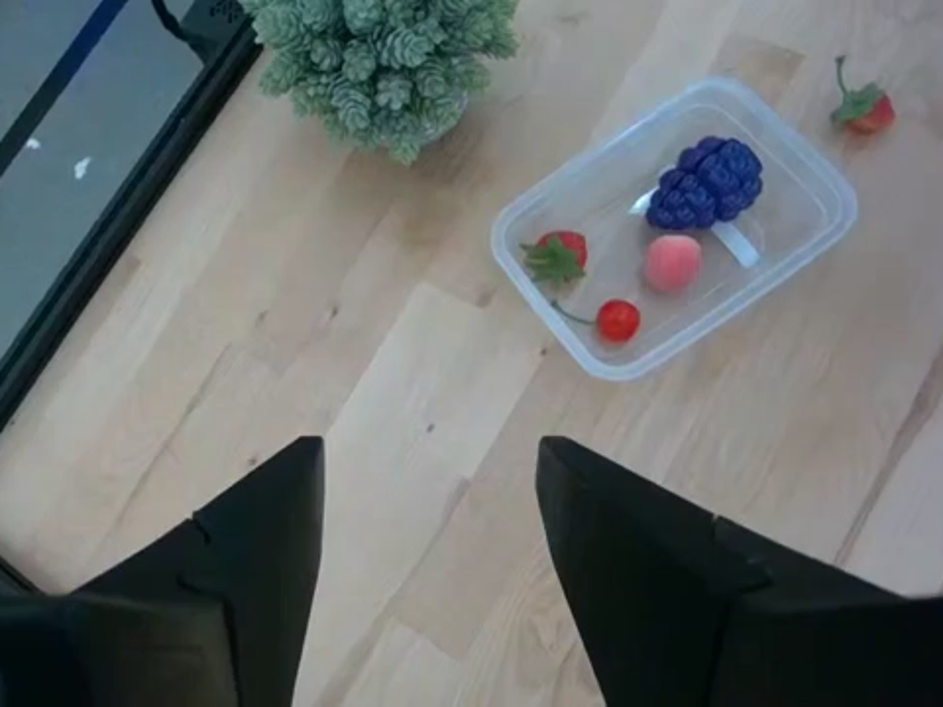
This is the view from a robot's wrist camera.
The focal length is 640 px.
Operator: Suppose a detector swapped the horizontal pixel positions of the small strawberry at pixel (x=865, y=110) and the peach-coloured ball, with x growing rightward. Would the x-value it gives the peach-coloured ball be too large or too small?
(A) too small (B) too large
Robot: (B) too large
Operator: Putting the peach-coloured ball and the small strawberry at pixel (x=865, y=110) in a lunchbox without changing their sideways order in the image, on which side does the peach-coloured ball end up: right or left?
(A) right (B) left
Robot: (B) left
